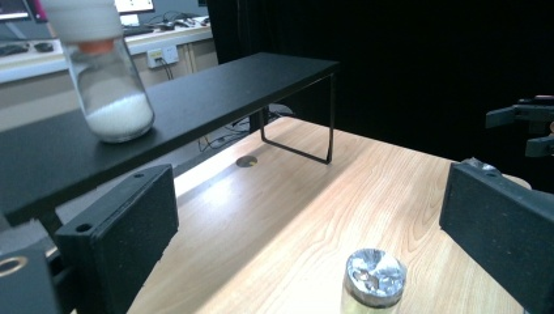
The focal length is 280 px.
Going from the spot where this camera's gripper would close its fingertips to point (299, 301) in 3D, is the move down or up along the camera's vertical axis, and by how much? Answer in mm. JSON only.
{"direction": "down", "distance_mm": 179}

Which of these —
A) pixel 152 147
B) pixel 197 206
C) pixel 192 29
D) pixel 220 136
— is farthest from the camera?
pixel 220 136

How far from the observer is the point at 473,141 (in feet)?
3.025

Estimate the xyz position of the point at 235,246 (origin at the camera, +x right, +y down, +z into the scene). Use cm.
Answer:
(-6.5, 14.1, 45.2)

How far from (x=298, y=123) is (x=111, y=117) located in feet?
1.972

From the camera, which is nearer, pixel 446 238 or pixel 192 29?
pixel 446 238

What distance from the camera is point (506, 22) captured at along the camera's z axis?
761mm

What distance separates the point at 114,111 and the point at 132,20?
202.3cm

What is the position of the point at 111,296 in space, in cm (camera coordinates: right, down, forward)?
(-3.6, 3.0, 6.1)

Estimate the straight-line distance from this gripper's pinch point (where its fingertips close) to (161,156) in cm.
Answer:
22.5

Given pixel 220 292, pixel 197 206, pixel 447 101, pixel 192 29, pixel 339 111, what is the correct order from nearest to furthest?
pixel 220 292
pixel 197 206
pixel 447 101
pixel 339 111
pixel 192 29

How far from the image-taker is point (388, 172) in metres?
0.598

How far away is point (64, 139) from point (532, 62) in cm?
104.7

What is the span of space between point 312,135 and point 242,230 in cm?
37.2

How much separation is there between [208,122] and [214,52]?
5.875 ft

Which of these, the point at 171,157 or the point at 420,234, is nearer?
the point at 420,234

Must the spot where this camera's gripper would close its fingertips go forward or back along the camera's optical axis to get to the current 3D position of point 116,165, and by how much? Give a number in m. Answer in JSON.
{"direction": "forward", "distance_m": 0.151}

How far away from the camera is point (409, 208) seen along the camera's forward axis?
0.502m

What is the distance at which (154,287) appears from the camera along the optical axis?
399 mm

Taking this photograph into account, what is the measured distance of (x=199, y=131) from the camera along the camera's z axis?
1.065 ft

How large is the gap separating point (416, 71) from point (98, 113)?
0.978 m

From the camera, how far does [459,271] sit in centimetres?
39.1

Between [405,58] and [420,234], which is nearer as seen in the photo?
[420,234]

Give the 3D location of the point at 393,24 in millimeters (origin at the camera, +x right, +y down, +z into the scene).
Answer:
(399, -454, 962)

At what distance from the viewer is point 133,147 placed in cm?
29.1

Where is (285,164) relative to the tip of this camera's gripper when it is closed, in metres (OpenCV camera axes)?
(0.010, 0.007, 0.535)

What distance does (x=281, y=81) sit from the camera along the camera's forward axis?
0.453 meters
